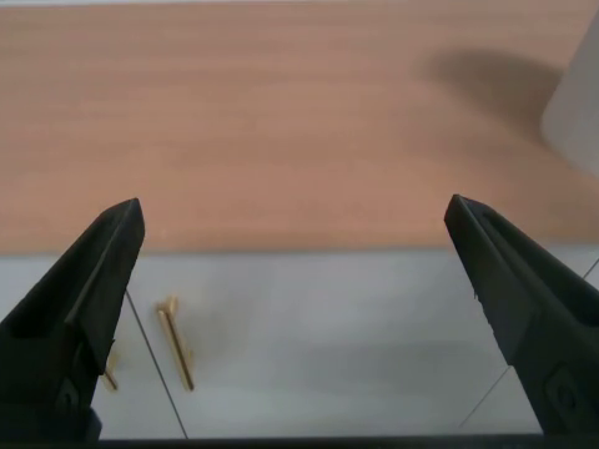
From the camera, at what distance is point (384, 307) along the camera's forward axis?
37.9cm

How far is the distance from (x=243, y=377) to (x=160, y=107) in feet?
1.039

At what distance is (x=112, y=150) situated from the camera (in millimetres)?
354

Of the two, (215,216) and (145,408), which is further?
(145,408)

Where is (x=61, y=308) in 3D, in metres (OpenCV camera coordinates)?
(-0.051, 0.018, 0.083)

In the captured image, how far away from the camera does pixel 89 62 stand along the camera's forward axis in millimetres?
501

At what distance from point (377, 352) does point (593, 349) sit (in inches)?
15.33

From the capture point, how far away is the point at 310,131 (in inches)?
15.51

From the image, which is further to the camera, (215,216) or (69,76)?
(69,76)

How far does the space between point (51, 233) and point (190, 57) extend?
0.337 m

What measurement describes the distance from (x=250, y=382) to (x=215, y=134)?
0.961 ft

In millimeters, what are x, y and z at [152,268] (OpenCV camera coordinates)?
(-114, 34, 306)

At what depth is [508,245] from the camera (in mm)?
110

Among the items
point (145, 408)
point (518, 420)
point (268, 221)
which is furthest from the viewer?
point (518, 420)

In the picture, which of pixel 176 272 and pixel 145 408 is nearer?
pixel 176 272

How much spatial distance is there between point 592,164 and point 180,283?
1.154 ft

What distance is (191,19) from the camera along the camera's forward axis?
0.649 metres

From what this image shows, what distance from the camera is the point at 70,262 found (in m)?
0.092

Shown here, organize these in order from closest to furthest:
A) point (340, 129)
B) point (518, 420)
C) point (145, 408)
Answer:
point (340, 129) → point (145, 408) → point (518, 420)

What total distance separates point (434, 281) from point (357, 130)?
0.521 ft

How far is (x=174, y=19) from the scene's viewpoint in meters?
0.652

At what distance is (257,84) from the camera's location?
0.471 metres

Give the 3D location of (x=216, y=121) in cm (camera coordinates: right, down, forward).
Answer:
(-8.3, -10.3, 40.1)
